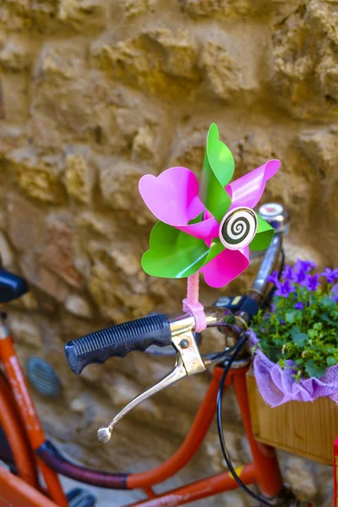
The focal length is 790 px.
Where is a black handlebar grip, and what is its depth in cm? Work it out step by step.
Position in the image: (117, 341)
Opposite edges: (66, 357), (169, 325)
Size in pixels = sqrt((169 - 66)**2 + (357 - 325)**2) = 108 px
Real size ~ 11.6 cm
Depth = focal length * real size / size in pixels = 790 * 11.6 / 108 = 84.9 cm
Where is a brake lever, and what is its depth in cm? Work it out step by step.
Position in the image: (182, 359)
Opposite edges: (102, 442), (224, 308)
Size in pixels = sqrt((224 - 102)**2 + (442 - 308)**2) = 181 px
Real size ~ 19.8 cm
Depth = focal length * real size / size in pixels = 790 * 19.8 / 181 = 86.4 cm
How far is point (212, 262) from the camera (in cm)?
85.0
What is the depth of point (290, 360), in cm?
90.6
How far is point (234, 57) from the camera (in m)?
1.181
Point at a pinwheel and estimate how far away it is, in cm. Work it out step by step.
Position in the image: (205, 218)
Opposite edges: (168, 277), (269, 160)
Size in pixels = sqrt((269 - 168)**2 + (277 - 160)**2) = 155 px
Real size ~ 16.4 cm
Depth = focal length * real size / size in pixels = 790 * 16.4 / 155 = 83.6 cm
